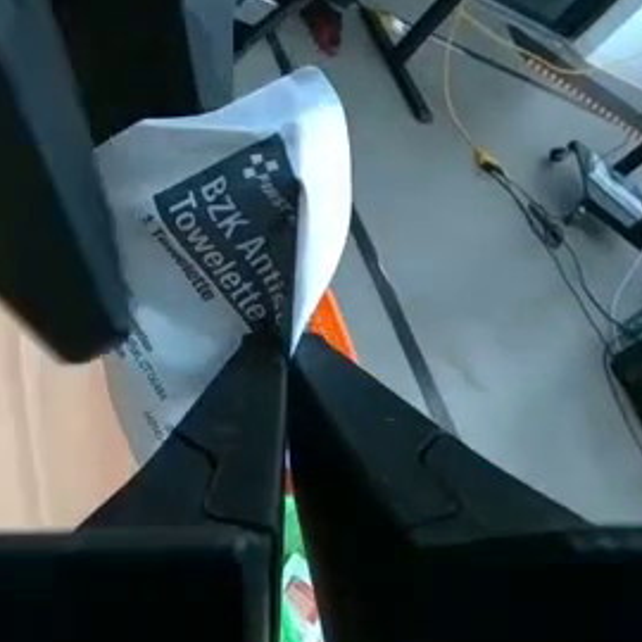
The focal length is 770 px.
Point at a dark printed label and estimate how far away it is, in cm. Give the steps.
Position in the image: (229, 215)
Endpoints: (162, 226), (293, 233)
Span in the image = √((293 - 162)² + (233 - 226)²) = 131 px
Physical span ≈ 1.8 cm
Distance = focal length × physical span / span in the image = 770 × 1.8 / 131 = 10.6 cm
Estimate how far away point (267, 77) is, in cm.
265.4
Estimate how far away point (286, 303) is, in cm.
10.5
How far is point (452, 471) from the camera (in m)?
0.066
